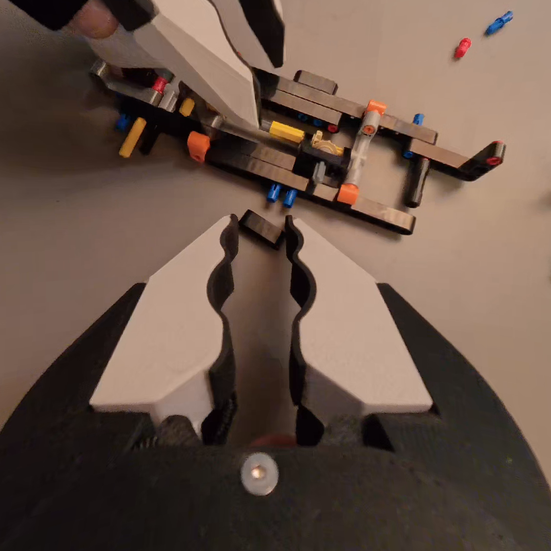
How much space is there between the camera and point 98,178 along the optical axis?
0.493ft

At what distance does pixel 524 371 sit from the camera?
156 millimetres

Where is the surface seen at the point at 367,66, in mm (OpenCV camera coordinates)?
(51, -118, 174)

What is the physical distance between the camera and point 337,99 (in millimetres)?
159

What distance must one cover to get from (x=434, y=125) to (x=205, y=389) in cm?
17.8

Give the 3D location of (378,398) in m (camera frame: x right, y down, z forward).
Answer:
(0.020, 0.024, 0.067)

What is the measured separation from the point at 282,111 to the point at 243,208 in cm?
5.5

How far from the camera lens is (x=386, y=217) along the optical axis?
0.152 m

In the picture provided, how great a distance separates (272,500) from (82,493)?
2.8cm

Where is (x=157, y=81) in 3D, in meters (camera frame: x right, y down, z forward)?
(-0.057, -0.094, 0.146)

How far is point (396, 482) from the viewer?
52mm

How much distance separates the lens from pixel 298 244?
0.118 metres

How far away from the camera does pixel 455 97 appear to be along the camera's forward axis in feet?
0.576

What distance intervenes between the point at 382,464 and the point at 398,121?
157 millimetres

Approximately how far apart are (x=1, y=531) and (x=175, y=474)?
0.082ft

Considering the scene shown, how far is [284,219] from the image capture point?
157mm

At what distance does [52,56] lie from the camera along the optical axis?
0.514 feet
